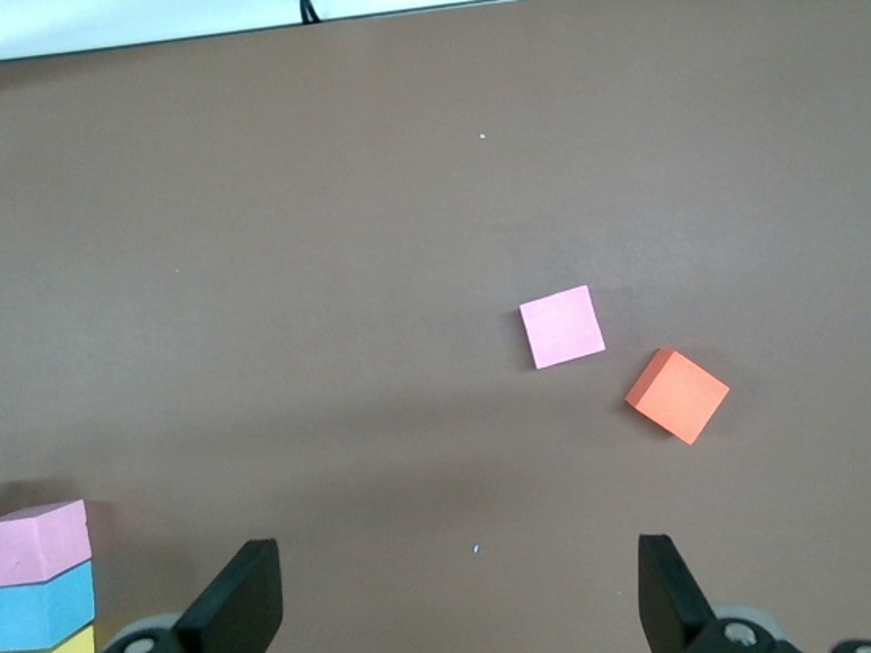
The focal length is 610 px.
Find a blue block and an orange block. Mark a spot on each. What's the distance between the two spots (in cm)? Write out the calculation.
Blue block: at (41, 614), depth ≈ 56.4 cm
Orange block: at (678, 394), depth ≈ 53.4 cm
Gap across the image ≈ 62.3 cm
Depth gap = 56.4 − 53.4 = 3.0 cm
Distance = √(gap across the image² + depth gap²) = √(62.3² + 3.0²) = 62.4 cm
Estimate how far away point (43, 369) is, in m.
0.623
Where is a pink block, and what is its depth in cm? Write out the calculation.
Location: (41, 542)
Opposite edges: (34, 507), (44, 580)
Span in pixels = √((44 − 34)² + (580 − 507)²) = 74 px
Real span ≈ 6.9 cm
Depth = focal length × real span ÷ span in pixels = 610 × 6.9 ÷ 74 = 56.9 cm
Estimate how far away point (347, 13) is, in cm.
60.8
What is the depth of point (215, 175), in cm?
61.5
